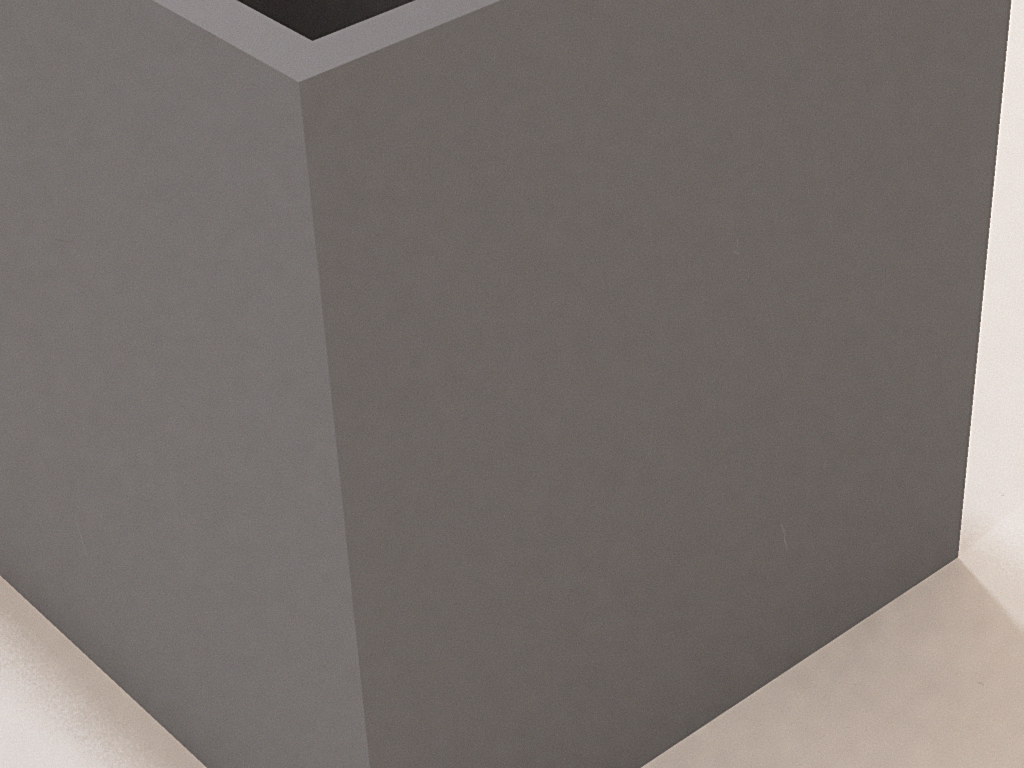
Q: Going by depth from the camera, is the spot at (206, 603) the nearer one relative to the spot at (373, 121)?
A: No.
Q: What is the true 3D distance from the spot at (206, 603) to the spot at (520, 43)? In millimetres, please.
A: 168mm.
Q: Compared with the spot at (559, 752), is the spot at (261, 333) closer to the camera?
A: Yes.
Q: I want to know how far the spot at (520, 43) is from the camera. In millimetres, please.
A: 427mm.
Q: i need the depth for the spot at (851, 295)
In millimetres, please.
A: 536mm.
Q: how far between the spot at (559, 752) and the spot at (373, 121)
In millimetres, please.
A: 188mm.
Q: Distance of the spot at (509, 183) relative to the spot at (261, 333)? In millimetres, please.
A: 57mm.
